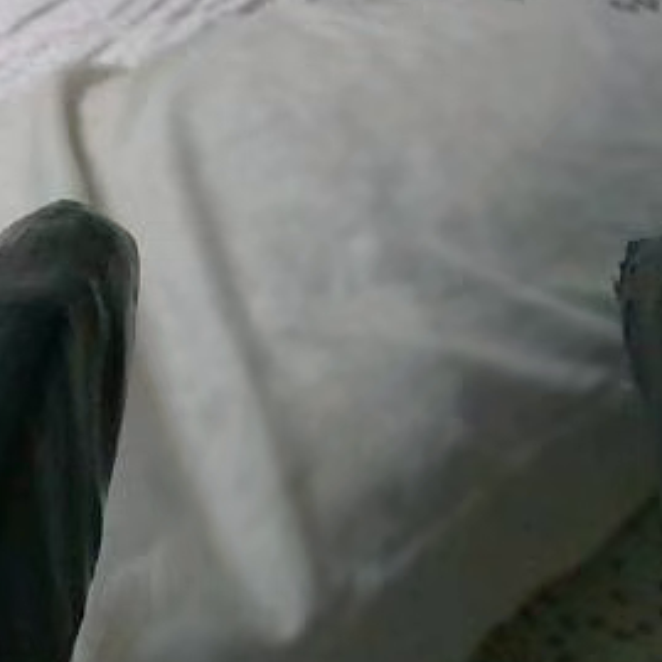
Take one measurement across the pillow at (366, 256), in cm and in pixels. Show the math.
Real size ≈ 26.3 cm
Edges: (190, 44), (602, 540)
Apparent size = sqrt((602 - 190)^2 + (540 - 44)^2) = 645 px
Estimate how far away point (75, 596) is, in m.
0.081
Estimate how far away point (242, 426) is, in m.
0.261
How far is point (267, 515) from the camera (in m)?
0.245
